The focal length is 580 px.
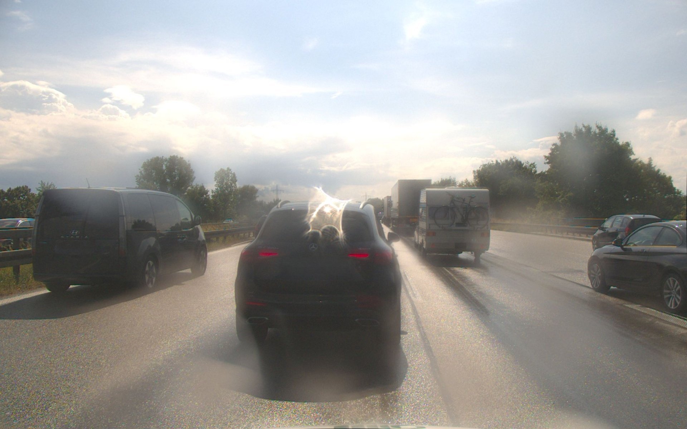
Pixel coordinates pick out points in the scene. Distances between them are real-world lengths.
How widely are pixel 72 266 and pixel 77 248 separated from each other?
31 centimetres

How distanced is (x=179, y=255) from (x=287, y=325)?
7.56 meters

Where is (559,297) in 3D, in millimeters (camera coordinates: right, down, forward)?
(3877, 1519, 10676)

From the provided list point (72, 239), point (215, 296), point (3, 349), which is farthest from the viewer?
point (215, 296)

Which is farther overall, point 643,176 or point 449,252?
point 643,176

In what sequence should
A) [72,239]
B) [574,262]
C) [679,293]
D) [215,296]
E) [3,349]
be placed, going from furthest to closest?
[574,262]
[215,296]
[72,239]
[679,293]
[3,349]

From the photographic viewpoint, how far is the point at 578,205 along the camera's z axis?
167ft

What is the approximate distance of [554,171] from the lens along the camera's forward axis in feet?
164

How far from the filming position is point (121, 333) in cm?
719

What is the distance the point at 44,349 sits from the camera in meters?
6.40

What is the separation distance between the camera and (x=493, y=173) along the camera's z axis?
255 ft

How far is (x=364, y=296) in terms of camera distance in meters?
5.83

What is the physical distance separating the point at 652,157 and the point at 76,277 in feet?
167

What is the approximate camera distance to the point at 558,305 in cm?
992

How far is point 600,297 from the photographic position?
10996 millimetres

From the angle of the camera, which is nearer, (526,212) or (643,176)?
(643,176)

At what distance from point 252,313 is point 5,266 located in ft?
26.6

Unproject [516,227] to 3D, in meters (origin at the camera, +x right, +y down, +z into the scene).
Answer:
(16.23, 1.52, 55.87)

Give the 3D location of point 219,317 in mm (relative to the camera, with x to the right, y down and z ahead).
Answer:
(-1940, 1516, 8653)

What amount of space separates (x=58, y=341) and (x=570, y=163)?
47467mm

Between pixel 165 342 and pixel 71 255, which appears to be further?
pixel 71 255

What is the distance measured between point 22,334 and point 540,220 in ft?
182

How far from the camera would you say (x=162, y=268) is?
1184cm
